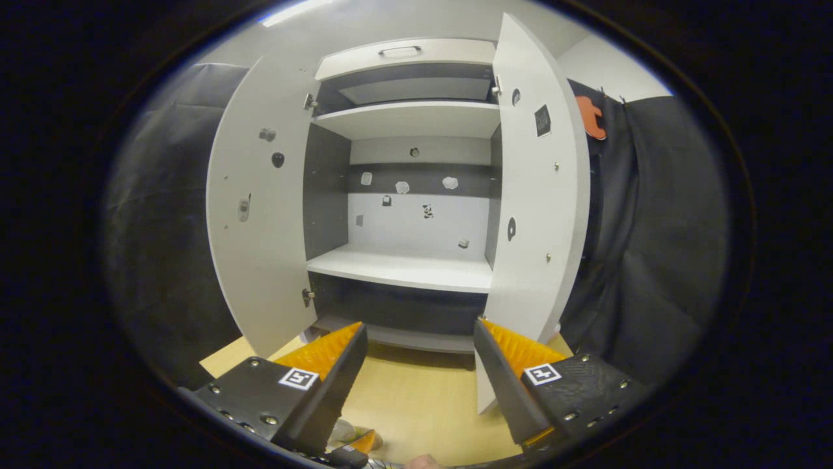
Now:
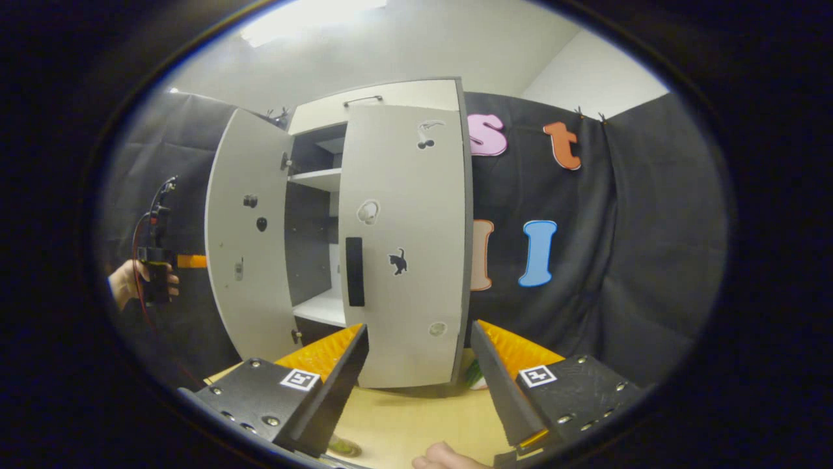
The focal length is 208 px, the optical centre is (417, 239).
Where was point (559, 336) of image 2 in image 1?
[580, 307]
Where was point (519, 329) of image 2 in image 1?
hidden
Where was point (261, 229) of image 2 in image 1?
[277, 165]
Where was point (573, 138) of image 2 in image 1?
[598, 112]
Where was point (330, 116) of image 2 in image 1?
[362, 63]
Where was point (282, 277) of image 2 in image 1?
[296, 225]
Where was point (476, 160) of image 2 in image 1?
hidden
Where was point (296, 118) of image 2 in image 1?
[324, 65]
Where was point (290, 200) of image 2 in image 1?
[312, 142]
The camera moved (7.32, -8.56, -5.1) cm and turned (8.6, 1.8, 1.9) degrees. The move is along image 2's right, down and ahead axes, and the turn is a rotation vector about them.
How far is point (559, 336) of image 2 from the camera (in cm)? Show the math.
In image 1: (580, 307)
Lens distortion: too large to triangulate
Depth ≈ 79.6 cm
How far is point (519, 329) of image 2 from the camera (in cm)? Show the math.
In image 1: hidden, so can't triangulate
Depth ≈ 82.3 cm
